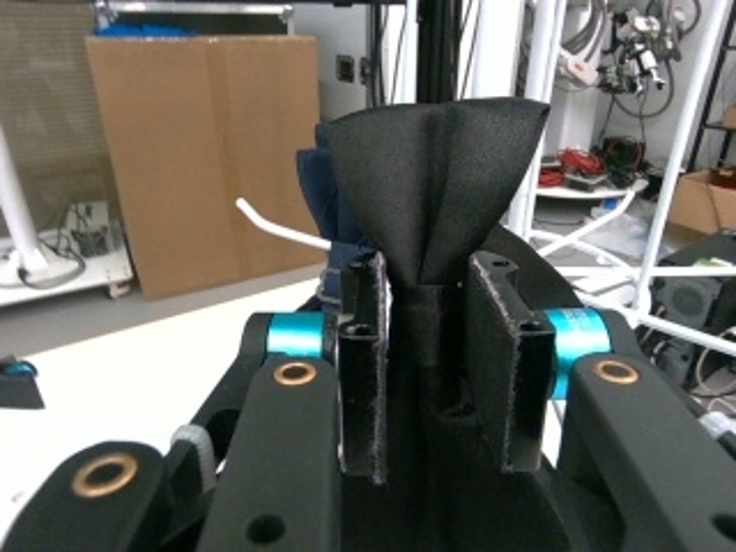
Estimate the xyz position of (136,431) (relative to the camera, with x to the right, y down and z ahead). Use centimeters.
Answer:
(-18.4, 12.4, 39.9)

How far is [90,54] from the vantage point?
1.55 m

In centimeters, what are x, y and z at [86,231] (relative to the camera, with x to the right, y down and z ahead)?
(-116.6, -18.6, 207.1)

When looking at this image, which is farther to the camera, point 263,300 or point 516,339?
point 263,300

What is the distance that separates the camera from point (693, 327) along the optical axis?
1.33 meters

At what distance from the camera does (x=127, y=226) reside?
181.8 centimetres

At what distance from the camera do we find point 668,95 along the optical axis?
112.57 inches

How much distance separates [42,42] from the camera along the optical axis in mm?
2077

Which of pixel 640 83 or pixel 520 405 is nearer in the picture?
pixel 520 405

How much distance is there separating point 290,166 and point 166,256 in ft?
1.95

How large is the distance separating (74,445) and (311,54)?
5.836 ft

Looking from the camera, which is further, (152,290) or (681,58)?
(681,58)

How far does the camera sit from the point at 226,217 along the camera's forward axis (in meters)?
1.96

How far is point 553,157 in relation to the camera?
283.6 centimetres

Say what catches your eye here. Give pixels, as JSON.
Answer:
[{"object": "black bow tie", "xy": [426, 173]}, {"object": "navy tie", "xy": [313, 192]}, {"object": "white hook", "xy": [274, 228]}]

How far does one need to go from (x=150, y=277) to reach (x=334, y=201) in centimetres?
191.6

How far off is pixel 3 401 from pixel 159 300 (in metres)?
1.75

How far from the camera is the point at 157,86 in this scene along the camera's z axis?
1.67 meters
